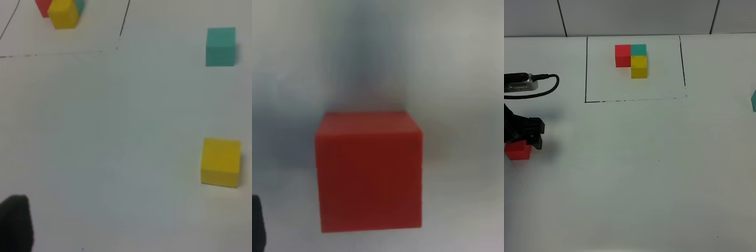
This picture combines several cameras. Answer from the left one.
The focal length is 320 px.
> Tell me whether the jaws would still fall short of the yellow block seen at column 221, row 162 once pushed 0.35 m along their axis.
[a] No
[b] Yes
[a] No
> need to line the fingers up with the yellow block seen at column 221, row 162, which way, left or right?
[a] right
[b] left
[a] right
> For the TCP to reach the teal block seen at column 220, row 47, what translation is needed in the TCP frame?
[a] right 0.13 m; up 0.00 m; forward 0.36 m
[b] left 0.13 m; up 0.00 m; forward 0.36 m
[a] right 0.13 m; up 0.00 m; forward 0.36 m
